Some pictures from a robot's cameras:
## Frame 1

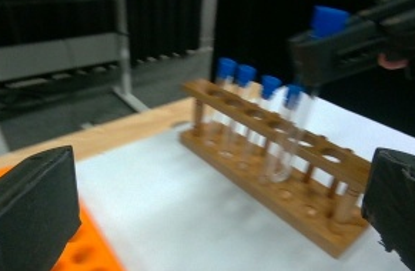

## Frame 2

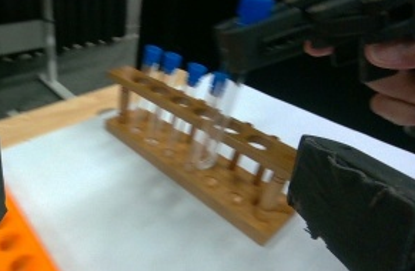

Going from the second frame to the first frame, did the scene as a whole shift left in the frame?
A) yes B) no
B
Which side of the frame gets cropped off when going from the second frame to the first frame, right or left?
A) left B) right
B
